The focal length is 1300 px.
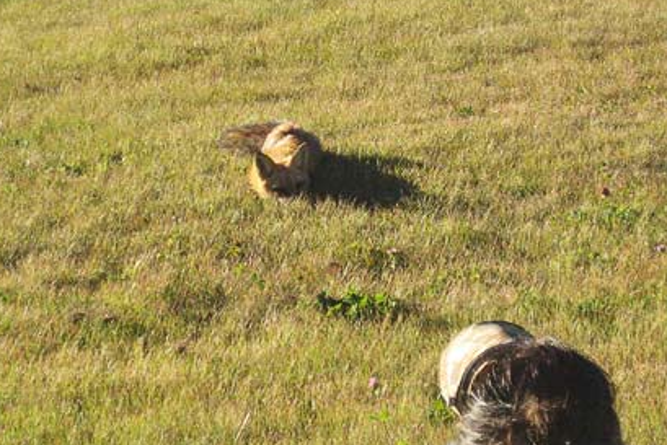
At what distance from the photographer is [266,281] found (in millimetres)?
6860

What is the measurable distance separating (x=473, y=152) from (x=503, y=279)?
2.39 m

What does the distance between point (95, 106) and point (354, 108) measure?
7.36 ft

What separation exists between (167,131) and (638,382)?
5.38 meters

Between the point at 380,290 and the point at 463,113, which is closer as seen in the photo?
the point at 380,290

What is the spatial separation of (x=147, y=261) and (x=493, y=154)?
2941 millimetres

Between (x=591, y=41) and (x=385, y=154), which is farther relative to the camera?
(x=591, y=41)

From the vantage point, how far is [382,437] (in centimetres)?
495

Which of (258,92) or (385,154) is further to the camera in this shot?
(258,92)

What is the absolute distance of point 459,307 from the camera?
6444 mm

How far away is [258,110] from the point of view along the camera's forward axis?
10.7 metres

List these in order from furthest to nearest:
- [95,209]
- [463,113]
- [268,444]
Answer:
[463,113]
[95,209]
[268,444]

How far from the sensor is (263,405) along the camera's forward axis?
5288mm

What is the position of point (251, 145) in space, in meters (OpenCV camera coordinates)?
(-0.58, -0.54, 9.17)

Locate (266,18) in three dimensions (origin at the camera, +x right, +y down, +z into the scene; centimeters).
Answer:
(-73, -223, 1416)

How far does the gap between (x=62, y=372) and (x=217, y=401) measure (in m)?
0.77

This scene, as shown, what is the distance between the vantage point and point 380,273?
276 inches

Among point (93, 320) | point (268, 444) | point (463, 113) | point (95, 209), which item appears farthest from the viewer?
point (463, 113)

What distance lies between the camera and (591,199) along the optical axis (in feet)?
26.8

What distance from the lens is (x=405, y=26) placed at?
1333 cm

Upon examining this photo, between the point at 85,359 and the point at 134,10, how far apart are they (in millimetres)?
9701

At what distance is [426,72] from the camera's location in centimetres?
1167

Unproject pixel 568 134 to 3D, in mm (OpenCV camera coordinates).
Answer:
(1725, -647, 9560)
